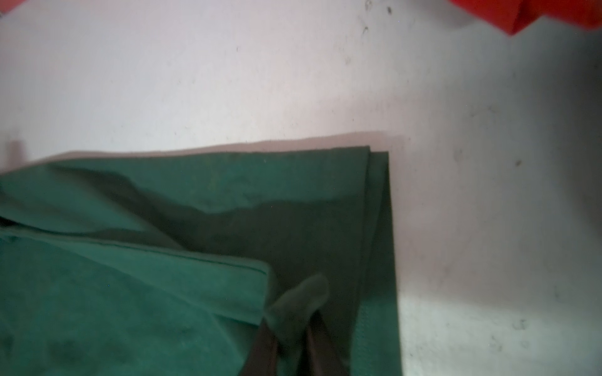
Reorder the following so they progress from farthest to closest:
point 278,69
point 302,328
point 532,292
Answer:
1. point 278,69
2. point 532,292
3. point 302,328

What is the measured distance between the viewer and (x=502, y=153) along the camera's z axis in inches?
4.37

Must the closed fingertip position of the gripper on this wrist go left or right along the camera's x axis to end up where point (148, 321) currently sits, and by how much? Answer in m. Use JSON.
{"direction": "left", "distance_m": 0.110}

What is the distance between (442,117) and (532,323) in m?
0.10

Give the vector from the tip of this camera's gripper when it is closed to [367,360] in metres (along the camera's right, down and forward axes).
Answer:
(0.046, 0.045, 0.029)

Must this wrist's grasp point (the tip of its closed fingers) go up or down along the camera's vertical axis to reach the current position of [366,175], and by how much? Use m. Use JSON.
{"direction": "up", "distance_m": 0.057}

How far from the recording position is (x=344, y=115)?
0.14 metres

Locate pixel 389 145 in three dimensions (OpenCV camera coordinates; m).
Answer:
(0.061, -0.024, 0.130)

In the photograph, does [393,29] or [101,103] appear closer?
[393,29]

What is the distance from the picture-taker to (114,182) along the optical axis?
0.21 meters

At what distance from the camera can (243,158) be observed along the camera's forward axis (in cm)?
16.1

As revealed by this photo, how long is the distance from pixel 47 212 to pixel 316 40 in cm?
32.5

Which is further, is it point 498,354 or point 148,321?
point 148,321

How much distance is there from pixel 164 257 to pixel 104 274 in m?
0.10

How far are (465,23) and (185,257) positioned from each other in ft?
0.72

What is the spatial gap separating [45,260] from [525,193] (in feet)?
1.34

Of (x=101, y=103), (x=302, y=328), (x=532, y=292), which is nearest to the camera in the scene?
(x=302, y=328)

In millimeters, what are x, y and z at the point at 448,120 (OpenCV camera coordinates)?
(90, -36, 121)

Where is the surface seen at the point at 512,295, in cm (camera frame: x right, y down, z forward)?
(11.1, 5.0, 10.5)

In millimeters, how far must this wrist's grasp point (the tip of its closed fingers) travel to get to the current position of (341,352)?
58

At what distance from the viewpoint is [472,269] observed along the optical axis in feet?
0.36

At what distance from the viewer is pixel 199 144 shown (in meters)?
0.18

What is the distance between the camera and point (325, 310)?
129mm

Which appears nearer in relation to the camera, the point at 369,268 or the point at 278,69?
the point at 369,268

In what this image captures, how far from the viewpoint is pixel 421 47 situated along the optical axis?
0.422ft

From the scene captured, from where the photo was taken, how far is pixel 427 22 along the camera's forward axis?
0.13 meters

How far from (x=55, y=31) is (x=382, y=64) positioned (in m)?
0.43
